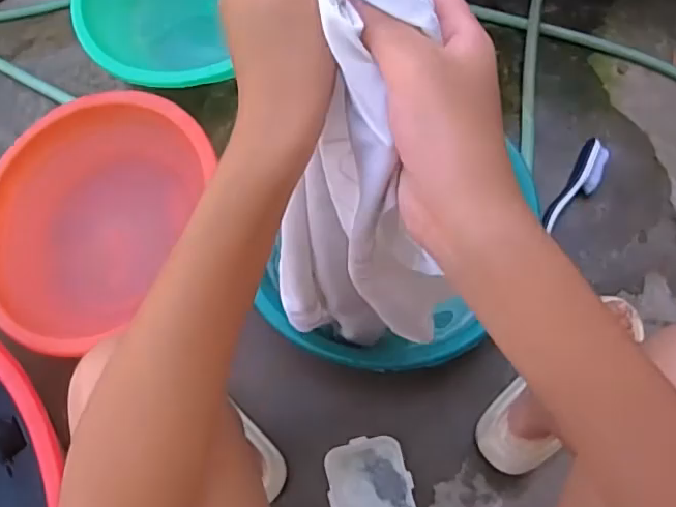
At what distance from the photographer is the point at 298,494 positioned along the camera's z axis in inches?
29.32

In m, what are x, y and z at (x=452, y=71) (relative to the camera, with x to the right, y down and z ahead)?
(0.043, -0.069, 0.232)

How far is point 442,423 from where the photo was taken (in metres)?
0.742

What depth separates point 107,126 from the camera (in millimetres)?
794

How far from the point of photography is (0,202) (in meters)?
0.786

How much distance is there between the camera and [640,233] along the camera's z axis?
84.1 cm

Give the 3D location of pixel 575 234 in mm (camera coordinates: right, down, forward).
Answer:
(332, -33, 850)

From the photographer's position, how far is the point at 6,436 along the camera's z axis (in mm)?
650

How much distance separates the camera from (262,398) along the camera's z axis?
0.776 metres

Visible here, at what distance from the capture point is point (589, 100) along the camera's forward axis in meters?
0.924

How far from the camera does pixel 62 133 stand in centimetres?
79.8
